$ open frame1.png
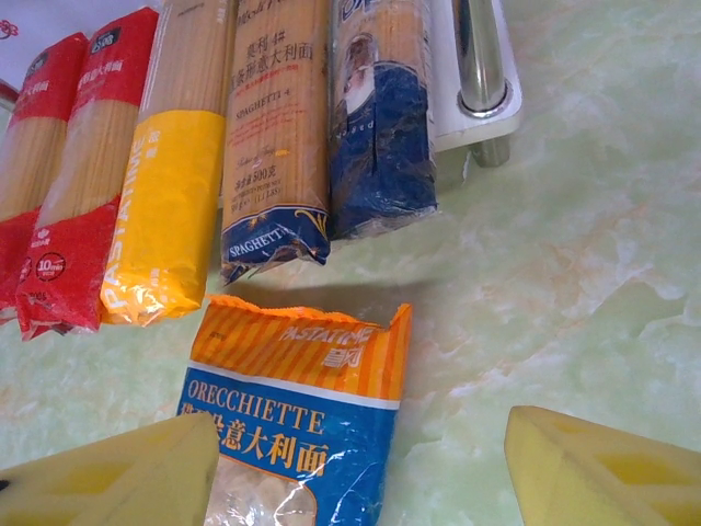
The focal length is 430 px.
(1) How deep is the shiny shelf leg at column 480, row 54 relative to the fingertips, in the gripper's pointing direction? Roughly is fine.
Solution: 6 inches along the approach axis.
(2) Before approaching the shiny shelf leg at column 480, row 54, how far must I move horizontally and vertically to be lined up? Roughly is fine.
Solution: Approximately 2 inches to the right and 3 inches up.
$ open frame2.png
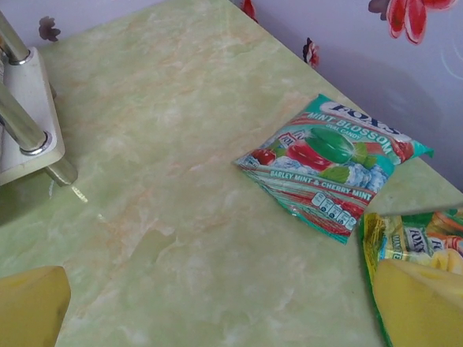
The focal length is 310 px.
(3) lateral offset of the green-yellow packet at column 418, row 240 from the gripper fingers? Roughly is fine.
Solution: I'd say 6 inches to the right.
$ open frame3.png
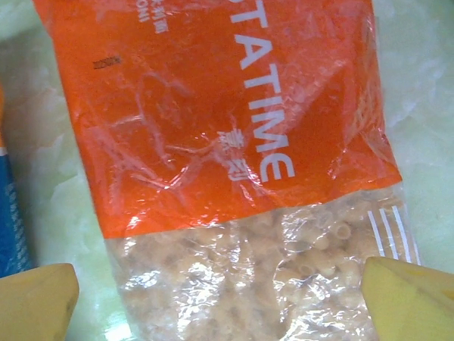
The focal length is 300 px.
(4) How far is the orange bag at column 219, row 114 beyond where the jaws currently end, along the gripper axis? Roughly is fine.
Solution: 3 inches ahead.
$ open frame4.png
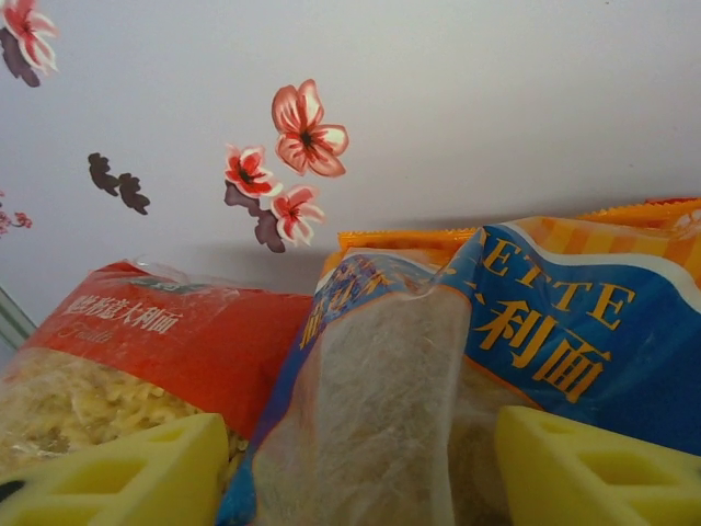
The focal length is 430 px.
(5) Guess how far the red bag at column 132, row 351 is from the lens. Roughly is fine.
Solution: I'd estimate 7 inches.
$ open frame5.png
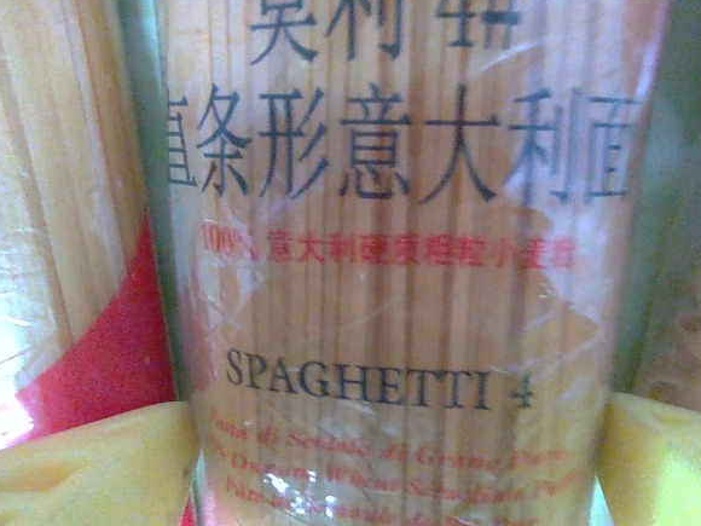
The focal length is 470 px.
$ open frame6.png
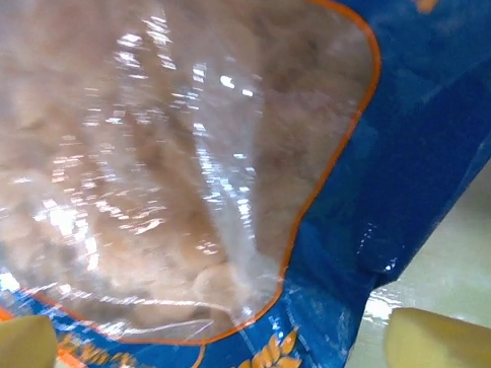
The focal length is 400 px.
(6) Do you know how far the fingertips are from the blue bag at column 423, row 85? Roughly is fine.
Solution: approx 3 inches
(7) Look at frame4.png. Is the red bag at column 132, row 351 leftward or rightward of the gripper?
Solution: Going by the photo, left.
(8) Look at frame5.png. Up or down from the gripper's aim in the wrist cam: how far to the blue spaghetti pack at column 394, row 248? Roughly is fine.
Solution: You need 2 inches up.
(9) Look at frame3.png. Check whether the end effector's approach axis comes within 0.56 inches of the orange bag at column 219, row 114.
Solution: nope
